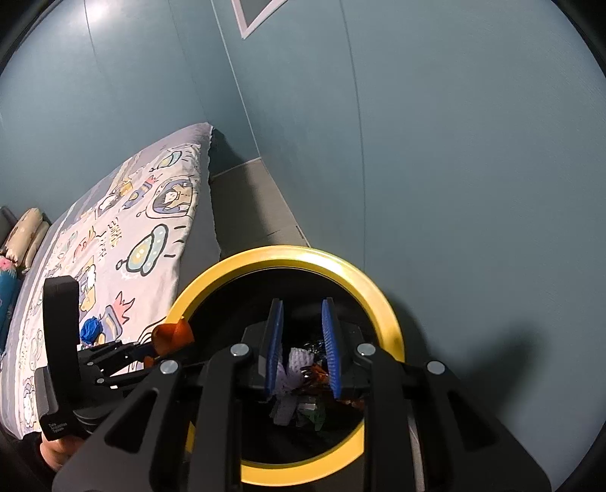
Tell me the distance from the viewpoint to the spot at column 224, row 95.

Around 126.9 cm.

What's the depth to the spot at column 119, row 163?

Around 125.3 cm.

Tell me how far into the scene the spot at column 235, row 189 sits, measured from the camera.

Around 145.9 cm.

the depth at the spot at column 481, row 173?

Around 11.3 cm.

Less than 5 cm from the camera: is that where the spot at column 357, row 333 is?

Nope.

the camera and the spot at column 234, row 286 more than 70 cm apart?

Nope.

